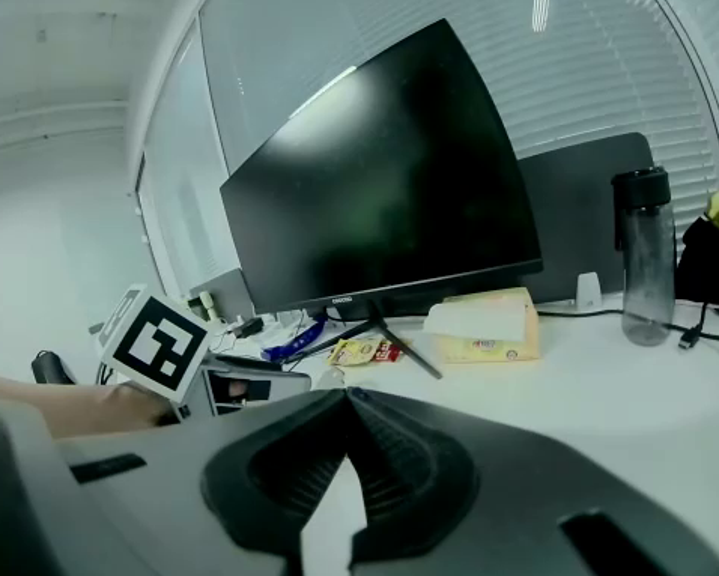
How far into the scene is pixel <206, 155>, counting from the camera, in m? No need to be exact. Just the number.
0.81
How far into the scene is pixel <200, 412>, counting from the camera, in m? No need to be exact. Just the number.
0.14
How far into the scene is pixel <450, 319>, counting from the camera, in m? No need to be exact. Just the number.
0.30
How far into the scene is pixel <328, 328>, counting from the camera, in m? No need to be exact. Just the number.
0.60
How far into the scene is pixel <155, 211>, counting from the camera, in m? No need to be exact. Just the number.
1.43
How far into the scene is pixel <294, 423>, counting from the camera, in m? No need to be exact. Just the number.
0.07
